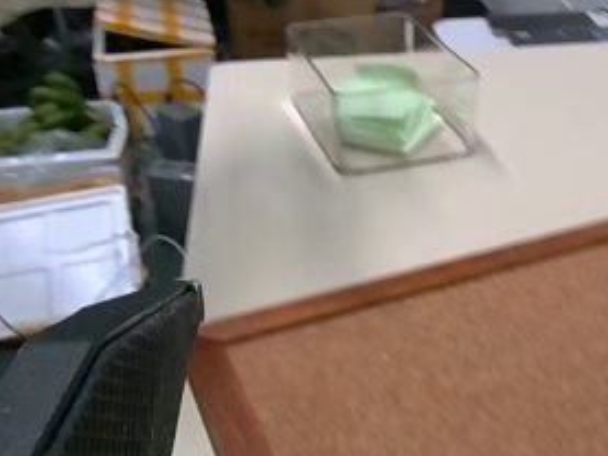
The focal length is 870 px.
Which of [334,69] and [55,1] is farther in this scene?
[334,69]

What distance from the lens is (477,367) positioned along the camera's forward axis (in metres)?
0.357

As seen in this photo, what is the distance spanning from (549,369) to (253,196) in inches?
9.21

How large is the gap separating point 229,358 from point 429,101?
0.265m

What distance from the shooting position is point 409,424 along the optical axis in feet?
1.084

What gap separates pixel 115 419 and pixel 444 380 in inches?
11.24

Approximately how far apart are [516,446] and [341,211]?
0.218m

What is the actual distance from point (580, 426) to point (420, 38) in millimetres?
360

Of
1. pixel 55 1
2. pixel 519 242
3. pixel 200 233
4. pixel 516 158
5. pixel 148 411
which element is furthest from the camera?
pixel 516 158

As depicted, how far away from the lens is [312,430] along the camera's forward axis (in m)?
0.332

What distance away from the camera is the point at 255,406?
34.6 centimetres

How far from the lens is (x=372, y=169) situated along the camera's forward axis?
0.551 meters

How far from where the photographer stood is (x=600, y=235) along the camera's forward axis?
0.437 meters

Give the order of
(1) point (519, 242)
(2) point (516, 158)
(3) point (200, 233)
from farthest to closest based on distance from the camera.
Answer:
1. (2) point (516, 158)
2. (3) point (200, 233)
3. (1) point (519, 242)

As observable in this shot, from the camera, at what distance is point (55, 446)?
6.8cm

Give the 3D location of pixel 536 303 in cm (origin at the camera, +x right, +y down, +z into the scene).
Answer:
(10.8, 3.5, 39.2)

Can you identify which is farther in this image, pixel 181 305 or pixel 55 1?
pixel 55 1

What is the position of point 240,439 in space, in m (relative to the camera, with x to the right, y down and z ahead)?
(-0.023, 0.080, 0.330)

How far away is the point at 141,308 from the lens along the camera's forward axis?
0.300 feet

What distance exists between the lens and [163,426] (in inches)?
3.67

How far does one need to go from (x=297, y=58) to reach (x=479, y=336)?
0.956ft

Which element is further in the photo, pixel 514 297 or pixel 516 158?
pixel 516 158

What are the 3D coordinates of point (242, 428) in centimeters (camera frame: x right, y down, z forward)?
(-2.3, 7.7, 33.5)
